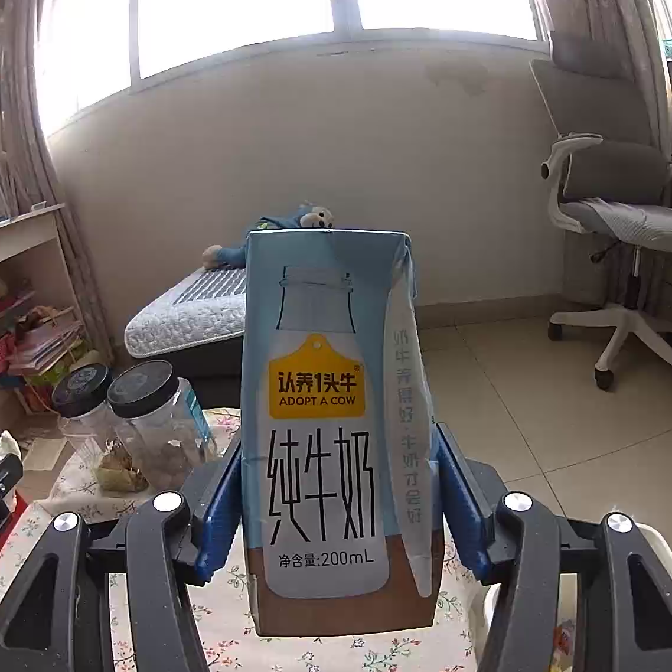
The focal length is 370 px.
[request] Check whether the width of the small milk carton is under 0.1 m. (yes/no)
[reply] yes
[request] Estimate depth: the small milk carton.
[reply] 0.086 m
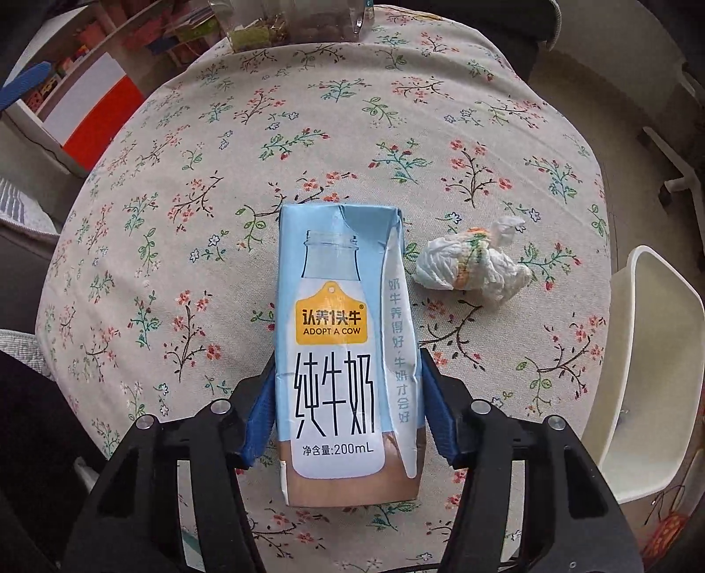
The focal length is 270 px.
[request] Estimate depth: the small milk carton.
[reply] 0.085 m
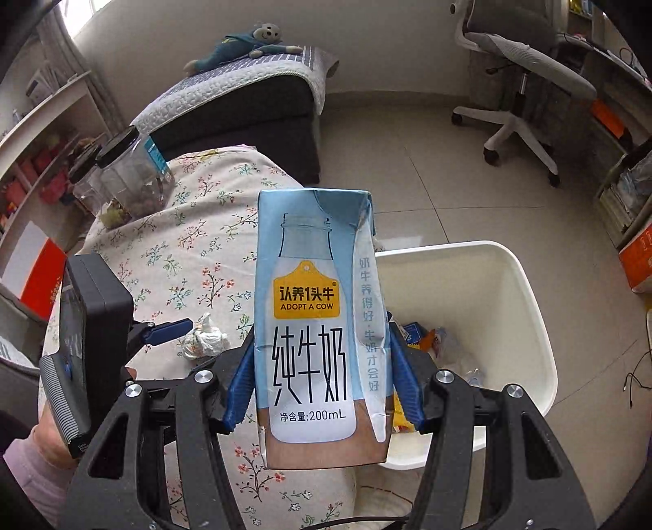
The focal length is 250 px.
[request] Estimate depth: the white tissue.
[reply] 0.214 m
